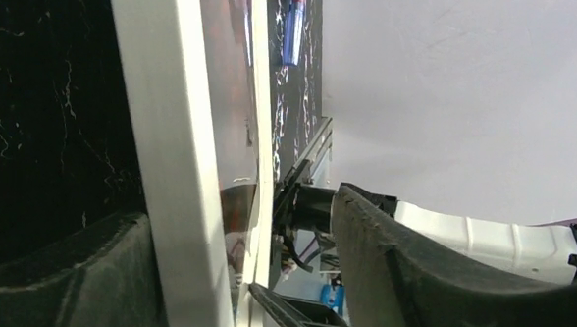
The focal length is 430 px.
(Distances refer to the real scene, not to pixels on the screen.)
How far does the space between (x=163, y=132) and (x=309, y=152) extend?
624 mm

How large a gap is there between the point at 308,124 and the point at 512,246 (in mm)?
332

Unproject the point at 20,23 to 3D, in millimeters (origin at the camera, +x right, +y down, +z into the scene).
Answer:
(-110, -57, 163)

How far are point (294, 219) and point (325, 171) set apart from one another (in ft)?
0.89

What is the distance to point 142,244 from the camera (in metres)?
0.10

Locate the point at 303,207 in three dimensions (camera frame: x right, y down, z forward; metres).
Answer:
(0.020, 0.060, 0.593)

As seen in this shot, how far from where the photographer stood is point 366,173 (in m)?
0.88

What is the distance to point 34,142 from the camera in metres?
0.18

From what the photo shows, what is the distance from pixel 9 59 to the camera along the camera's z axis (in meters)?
0.16

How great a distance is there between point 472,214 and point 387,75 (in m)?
0.32

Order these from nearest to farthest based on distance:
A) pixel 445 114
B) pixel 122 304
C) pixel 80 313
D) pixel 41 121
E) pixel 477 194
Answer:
pixel 80 313 < pixel 122 304 < pixel 41 121 < pixel 445 114 < pixel 477 194

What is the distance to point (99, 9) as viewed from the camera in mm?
206

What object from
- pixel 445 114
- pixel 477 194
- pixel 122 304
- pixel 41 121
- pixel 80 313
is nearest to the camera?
pixel 80 313

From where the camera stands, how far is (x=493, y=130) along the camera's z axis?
76.5cm

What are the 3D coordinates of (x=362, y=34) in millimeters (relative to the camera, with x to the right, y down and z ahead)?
(132, -230, 756)

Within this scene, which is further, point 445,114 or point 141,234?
point 445,114

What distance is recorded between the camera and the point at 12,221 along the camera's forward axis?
0.561ft

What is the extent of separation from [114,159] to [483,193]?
755mm

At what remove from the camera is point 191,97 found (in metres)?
0.09

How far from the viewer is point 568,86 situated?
70.3cm

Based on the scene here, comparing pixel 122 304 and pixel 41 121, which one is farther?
pixel 41 121

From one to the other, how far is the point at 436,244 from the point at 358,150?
0.78 metres
